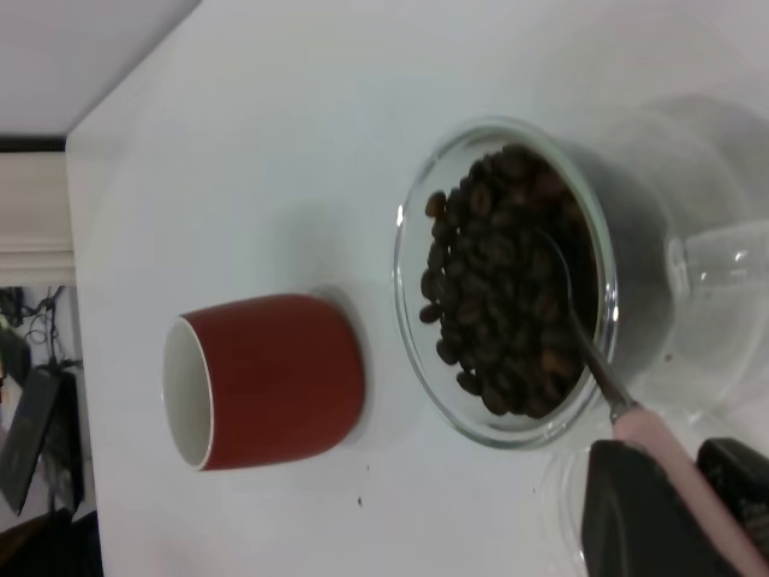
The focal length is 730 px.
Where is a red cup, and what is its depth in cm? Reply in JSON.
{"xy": [262, 373], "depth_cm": 36.5}
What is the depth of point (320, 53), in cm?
42.3
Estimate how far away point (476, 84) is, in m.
0.32
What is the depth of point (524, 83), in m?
0.29
